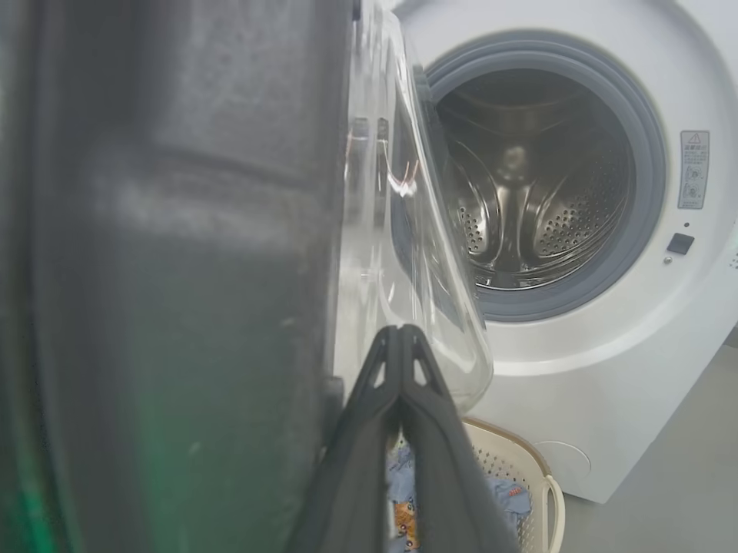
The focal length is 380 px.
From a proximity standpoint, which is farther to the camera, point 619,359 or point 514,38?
point 619,359

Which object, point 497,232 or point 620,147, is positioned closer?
point 620,147

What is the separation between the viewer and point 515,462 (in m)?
0.523

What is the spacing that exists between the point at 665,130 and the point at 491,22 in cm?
20.3

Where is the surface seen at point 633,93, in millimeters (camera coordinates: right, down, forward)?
(251, -175, 325)

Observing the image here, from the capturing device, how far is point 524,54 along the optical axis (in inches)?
13.30

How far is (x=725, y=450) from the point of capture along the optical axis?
67.5 cm

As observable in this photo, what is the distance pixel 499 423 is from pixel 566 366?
14.4 cm

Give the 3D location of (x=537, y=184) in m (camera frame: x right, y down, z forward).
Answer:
(0.324, -0.176, 0.691)

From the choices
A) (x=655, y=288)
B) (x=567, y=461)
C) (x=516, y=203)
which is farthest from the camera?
(x=516, y=203)

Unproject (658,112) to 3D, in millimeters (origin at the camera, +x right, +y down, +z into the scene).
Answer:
(282, -161, 330)

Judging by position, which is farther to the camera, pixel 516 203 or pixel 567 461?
pixel 516 203

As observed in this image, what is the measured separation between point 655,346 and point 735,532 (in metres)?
0.438

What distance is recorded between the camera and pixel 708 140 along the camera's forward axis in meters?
0.325

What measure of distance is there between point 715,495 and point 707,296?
0.493 metres

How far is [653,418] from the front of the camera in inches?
17.94

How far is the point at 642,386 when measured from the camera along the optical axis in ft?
1.454

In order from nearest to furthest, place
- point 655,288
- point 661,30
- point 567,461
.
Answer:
1. point 661,30
2. point 655,288
3. point 567,461

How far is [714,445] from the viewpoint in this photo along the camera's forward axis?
686 mm

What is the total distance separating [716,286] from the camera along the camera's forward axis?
364 millimetres

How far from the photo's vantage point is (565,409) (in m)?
0.499

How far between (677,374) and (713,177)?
0.239 m

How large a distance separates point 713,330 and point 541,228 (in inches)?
14.55
